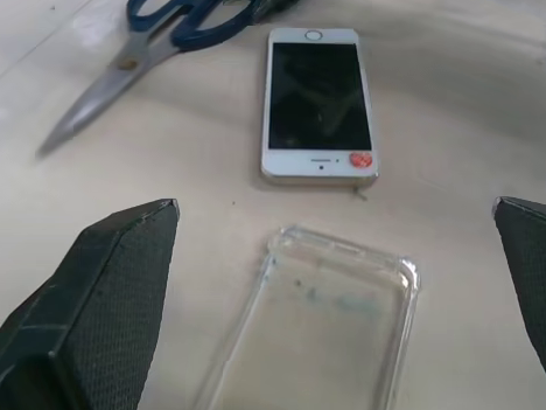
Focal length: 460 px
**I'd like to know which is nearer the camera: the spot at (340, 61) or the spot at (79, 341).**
the spot at (79, 341)

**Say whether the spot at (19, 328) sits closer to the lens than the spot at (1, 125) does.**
yes

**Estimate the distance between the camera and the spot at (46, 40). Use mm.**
276 millimetres

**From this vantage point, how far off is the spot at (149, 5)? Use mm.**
289 millimetres

